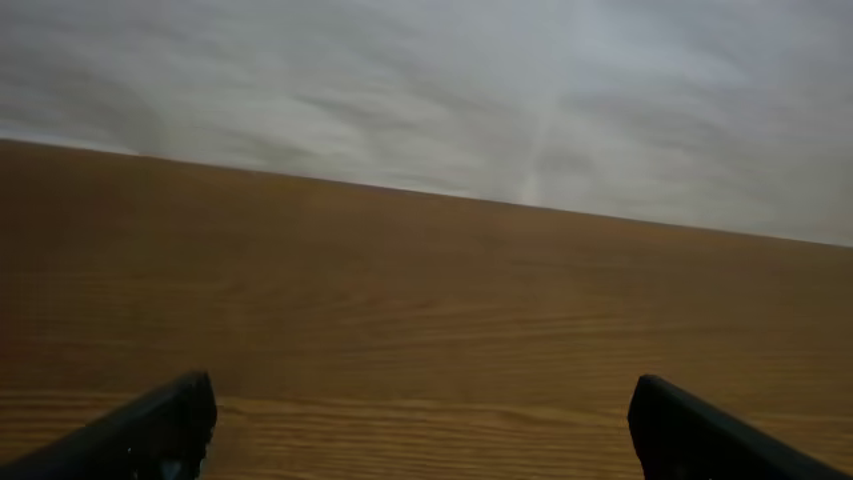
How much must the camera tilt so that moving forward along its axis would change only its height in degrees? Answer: 61°
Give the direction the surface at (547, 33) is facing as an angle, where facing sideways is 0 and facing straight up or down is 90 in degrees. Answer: 0°
